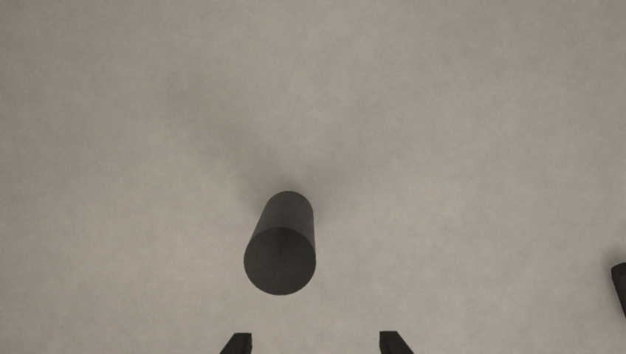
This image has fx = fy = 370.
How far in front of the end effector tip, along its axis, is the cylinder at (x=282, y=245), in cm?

4.0 cm

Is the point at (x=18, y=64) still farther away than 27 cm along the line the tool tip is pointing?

no

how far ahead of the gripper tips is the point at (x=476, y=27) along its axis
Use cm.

11.6 cm

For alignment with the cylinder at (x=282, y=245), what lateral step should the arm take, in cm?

left: 1.4 cm

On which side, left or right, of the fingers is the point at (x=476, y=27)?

right

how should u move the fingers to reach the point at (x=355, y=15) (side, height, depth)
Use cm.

right: 2.3 cm / up: 12.2 cm / forward: 11.5 cm

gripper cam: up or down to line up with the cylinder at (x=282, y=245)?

up

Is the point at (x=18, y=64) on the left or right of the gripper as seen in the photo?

left

